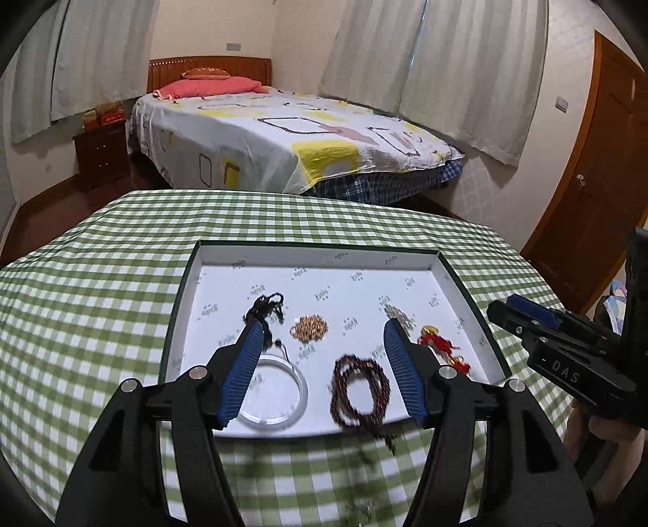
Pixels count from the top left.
Q: Roughly how much farther back than the surface at x=225, y=296 is the surface at x=382, y=61, in cm?
A: approximately 110.3 cm
Q: Roughly how much farther back than the surface at x=354, y=426 is the surface at x=451, y=263, in cm?
A: approximately 24.1 cm
Q: Roughly how much farther back than the surface at x=320, y=377 is the surface at x=465, y=328, in cm?
A: approximately 6.5 cm
